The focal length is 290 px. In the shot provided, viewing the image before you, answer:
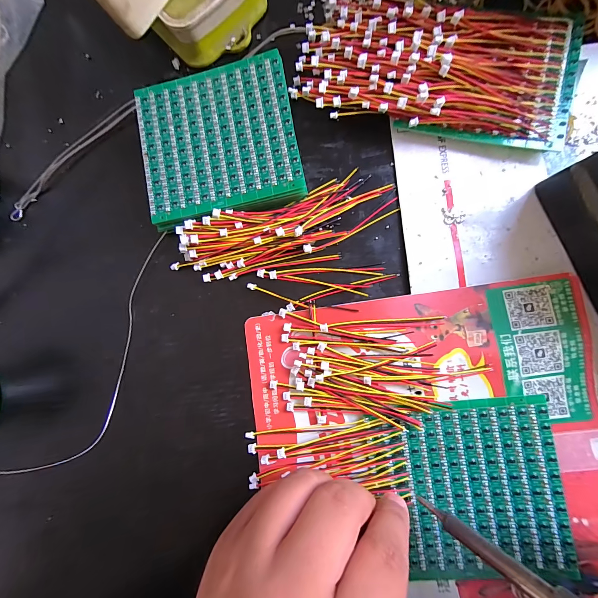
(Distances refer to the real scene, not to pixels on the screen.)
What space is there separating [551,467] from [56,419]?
1.155ft

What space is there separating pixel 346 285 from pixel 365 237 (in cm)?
3.5

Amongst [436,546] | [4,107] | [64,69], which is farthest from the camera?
[64,69]

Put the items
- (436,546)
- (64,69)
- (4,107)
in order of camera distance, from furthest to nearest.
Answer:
(64,69) > (4,107) > (436,546)

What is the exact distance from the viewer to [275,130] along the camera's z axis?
18.1 centimetres

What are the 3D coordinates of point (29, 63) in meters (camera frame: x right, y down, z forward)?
(-0.205, -0.179, 0.221)

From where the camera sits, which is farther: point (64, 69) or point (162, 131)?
point (64, 69)

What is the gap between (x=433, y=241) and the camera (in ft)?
0.598

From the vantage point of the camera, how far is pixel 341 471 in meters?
0.172

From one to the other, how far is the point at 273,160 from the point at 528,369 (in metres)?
0.194

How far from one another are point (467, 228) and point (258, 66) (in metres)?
0.168

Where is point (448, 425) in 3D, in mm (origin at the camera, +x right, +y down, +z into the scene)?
(86, 73, 167)

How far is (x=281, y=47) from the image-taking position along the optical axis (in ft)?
0.672

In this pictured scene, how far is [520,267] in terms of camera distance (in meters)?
0.177

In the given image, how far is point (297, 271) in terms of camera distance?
0.191m

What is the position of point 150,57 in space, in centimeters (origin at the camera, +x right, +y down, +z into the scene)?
(-13.6, -22.2, 26.7)

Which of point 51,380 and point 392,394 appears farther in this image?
point 51,380

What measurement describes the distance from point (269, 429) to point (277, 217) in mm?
134

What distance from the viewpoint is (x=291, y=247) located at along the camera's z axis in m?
0.187

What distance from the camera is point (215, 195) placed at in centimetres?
18.2

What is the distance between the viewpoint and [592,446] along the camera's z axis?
0.529 ft

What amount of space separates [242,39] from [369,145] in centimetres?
11.9
